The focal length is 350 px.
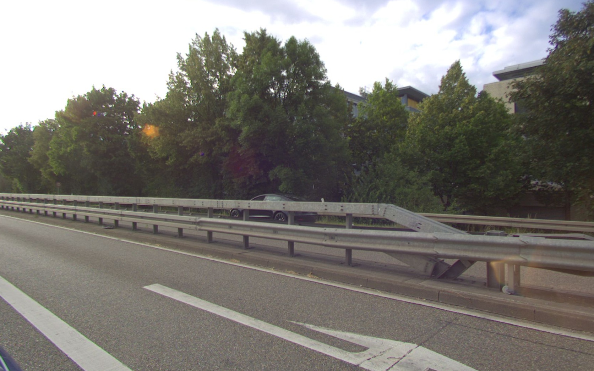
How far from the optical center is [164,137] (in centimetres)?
2712

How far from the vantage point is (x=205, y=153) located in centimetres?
2455

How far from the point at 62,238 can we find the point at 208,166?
56.9 ft

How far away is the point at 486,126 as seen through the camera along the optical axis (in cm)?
2284

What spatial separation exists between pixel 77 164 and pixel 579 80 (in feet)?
159

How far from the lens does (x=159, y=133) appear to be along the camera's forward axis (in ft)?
81.7

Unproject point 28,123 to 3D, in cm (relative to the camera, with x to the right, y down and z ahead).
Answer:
(-4698, -1053, 5968)

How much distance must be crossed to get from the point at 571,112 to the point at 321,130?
12400 mm

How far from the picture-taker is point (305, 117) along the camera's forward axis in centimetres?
2152

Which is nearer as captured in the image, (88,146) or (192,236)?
(192,236)

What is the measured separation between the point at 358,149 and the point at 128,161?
24419 millimetres

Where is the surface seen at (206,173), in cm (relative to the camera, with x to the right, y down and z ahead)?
(-723, -89, 2773)

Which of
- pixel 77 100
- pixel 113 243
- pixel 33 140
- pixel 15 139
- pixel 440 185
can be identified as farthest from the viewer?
pixel 15 139

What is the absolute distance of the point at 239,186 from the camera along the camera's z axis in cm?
2442

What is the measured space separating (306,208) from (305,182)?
52.4ft

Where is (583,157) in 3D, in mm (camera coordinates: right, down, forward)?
(10719, -1033, 13837)

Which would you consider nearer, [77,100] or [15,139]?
[77,100]

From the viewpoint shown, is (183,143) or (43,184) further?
(43,184)

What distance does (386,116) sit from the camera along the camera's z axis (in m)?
33.2

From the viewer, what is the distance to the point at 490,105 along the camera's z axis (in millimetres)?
23281

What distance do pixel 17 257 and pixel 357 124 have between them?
91.1ft

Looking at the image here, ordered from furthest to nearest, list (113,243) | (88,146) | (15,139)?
(15,139)
(88,146)
(113,243)

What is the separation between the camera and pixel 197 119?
30.1m
